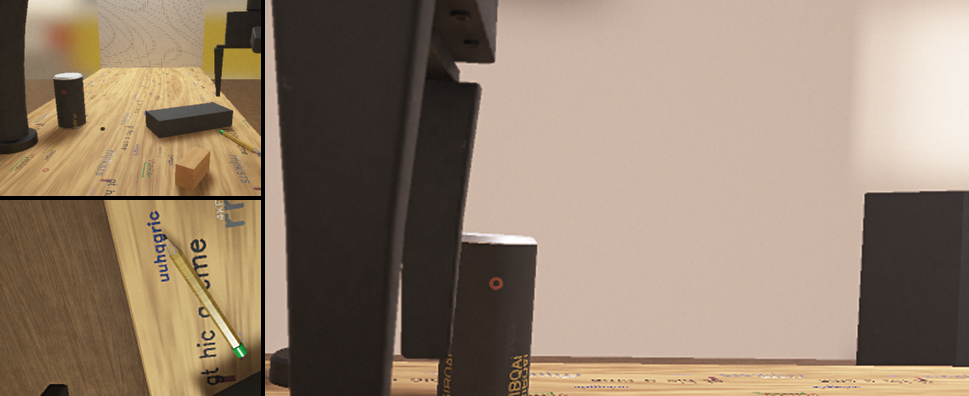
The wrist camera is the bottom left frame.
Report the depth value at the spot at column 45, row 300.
approximately 42.8in

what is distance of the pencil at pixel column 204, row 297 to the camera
approximately 7.4in

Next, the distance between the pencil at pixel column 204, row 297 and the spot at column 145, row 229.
approximately 2.3in

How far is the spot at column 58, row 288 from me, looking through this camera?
approximately 41.8in

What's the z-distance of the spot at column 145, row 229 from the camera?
approximately 7.3in

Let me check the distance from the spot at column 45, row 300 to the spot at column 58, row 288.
approximately 2.8in

